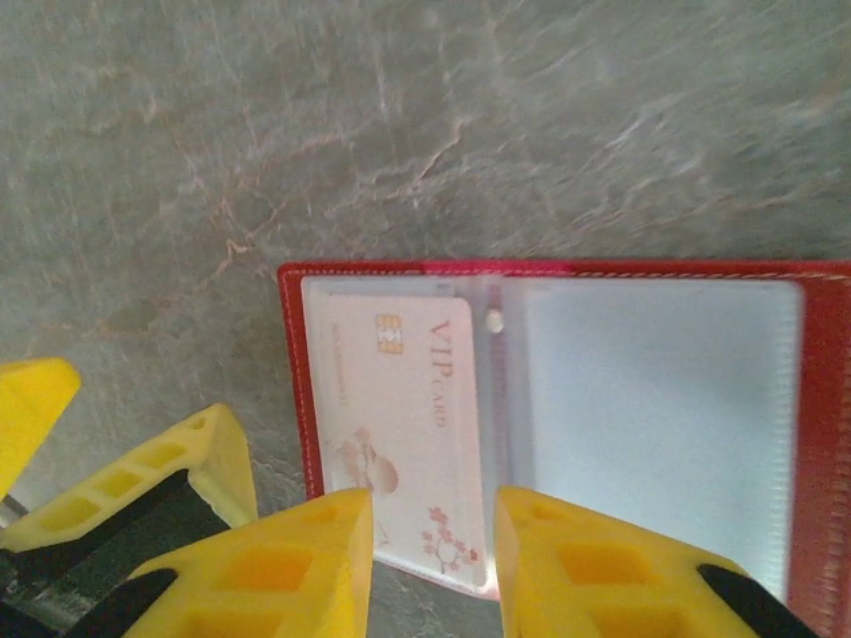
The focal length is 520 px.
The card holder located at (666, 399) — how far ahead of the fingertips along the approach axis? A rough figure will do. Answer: 1 inch from the fingertips.
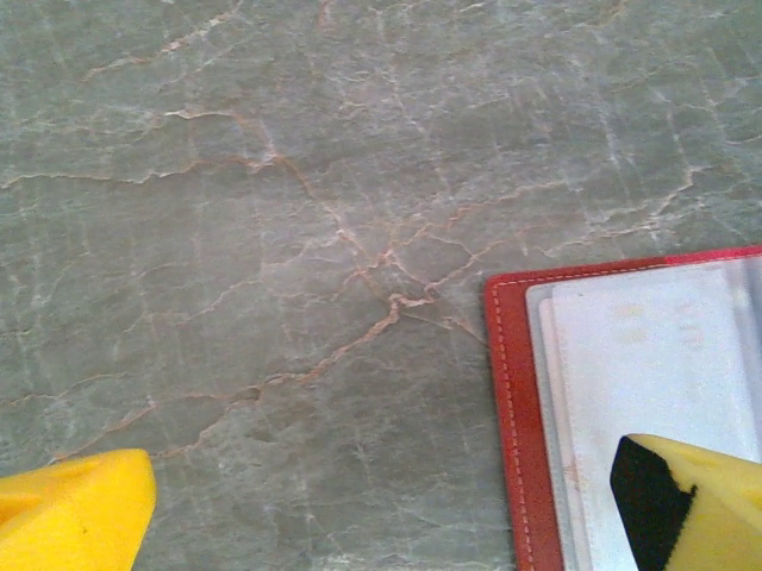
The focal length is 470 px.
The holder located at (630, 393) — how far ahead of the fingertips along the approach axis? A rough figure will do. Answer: 2 inches from the fingertips.
